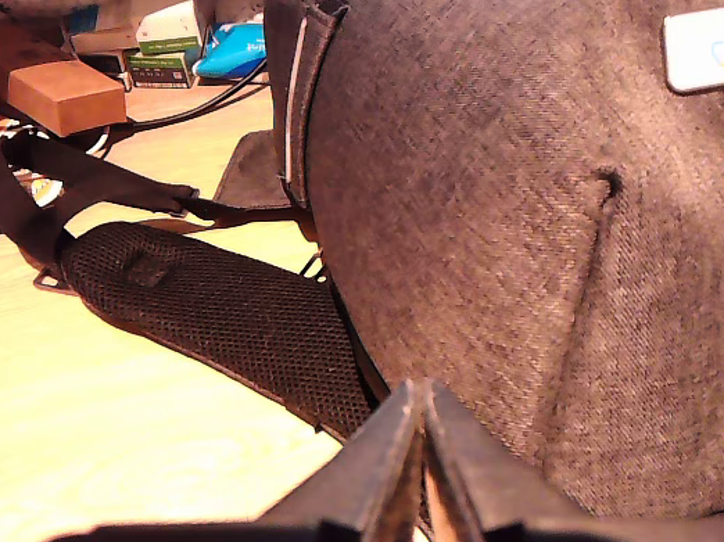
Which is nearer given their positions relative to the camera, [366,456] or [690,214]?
[366,456]

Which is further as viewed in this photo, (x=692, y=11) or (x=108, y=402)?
(x=108, y=402)

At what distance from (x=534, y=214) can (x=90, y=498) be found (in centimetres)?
25.8

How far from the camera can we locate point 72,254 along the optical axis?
40.9 cm

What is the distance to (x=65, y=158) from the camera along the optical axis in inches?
19.55

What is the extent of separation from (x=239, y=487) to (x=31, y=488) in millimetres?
104

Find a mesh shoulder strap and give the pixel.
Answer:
(222, 312)

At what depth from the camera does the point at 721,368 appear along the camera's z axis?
21.6 cm

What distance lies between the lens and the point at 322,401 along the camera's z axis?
32.8cm

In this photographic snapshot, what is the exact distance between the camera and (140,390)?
0.361 metres

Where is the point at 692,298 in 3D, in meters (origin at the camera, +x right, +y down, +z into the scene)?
(0.108, 0.009, 0.199)

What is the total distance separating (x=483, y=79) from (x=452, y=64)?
0.055ft

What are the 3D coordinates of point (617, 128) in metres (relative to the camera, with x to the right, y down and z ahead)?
(0.081, -0.045, 0.195)

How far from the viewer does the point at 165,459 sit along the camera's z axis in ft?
1.087

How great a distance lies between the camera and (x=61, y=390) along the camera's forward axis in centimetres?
36.5

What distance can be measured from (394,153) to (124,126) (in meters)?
0.398

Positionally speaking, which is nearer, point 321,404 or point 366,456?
point 366,456

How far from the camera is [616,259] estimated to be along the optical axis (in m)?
0.191
